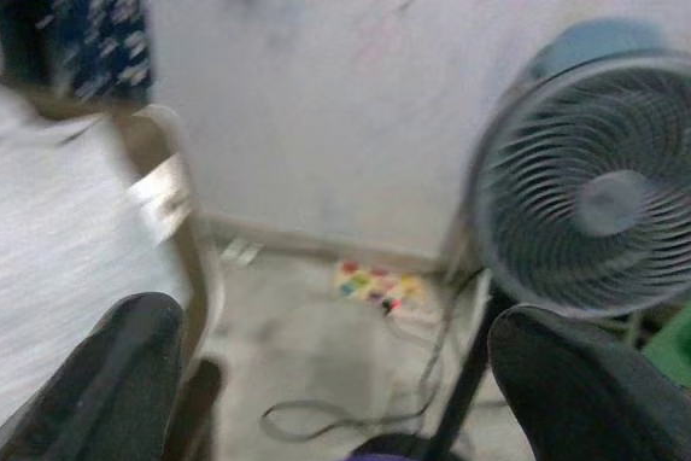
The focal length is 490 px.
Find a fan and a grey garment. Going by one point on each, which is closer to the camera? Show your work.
Fan: pixel (579, 192), depth ≈ 48.2 cm
Grey garment: pixel (35, 240), depth ≈ 21.2 cm
Depths: 21.2 < 48.2
Closer: grey garment
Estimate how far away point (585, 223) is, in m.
0.489
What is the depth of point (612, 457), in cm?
6.7
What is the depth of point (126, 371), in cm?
7.0
